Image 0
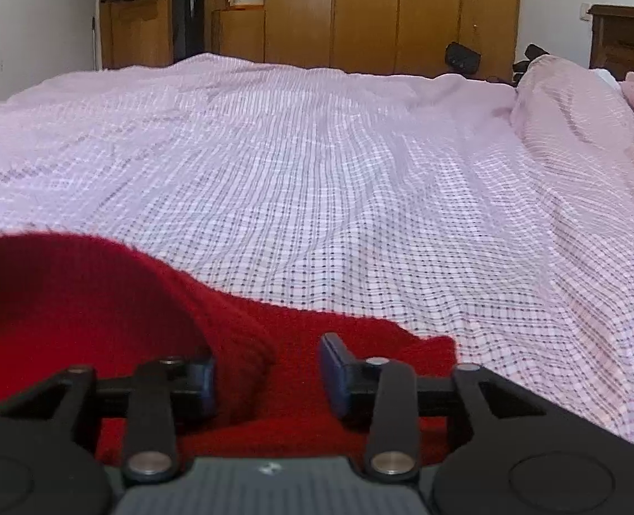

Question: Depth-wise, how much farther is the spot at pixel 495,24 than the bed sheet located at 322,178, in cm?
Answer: ~178.8 cm.

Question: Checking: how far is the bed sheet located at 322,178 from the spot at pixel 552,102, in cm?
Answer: ~84.9 cm.

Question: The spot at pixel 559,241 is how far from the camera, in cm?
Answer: ~33.7 cm.

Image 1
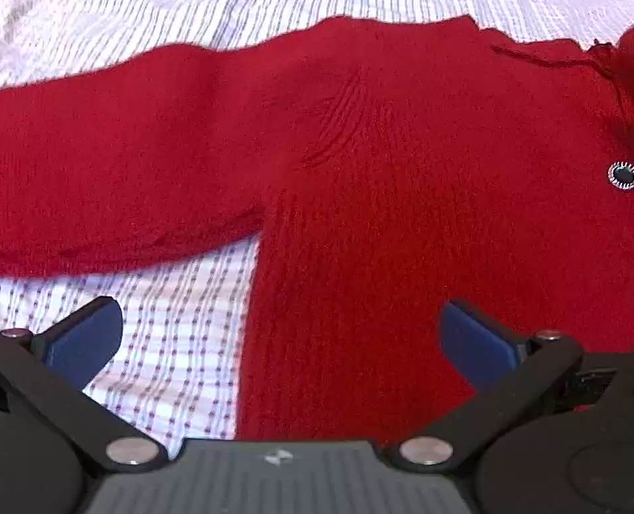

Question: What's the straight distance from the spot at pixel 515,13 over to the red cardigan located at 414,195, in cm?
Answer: ~27.5 cm.

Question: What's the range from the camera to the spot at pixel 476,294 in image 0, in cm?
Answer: ~26.7 cm.

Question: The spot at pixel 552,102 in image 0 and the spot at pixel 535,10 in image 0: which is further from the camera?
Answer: The spot at pixel 535,10 in image 0.

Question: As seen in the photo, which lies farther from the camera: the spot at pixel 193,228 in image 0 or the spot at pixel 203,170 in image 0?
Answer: The spot at pixel 203,170 in image 0.

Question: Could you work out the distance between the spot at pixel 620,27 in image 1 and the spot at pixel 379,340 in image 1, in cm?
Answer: ~45.7 cm.

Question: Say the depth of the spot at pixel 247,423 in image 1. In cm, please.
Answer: ~16.3 cm.

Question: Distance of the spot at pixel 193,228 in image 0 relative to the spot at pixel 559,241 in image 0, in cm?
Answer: ~32.5 cm.

